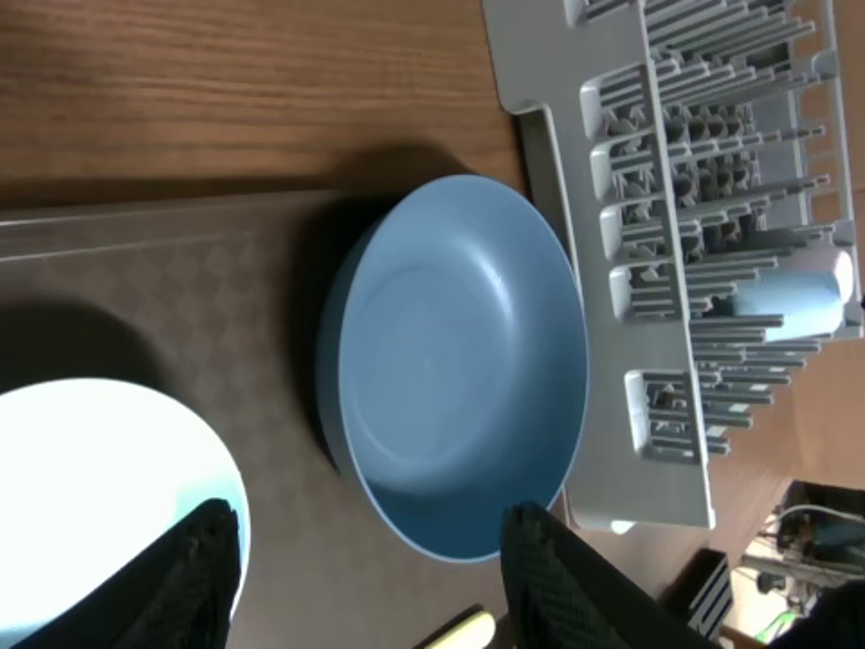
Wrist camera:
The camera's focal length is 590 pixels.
Left of the end effector or right of it, where's the light-blue bowl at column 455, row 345?
Answer:
Right.
How far forward is the light-blue bowl, measured from the fingertips along where the gripper points? Don't use digits.
Answer:
Twenty-five centimetres.
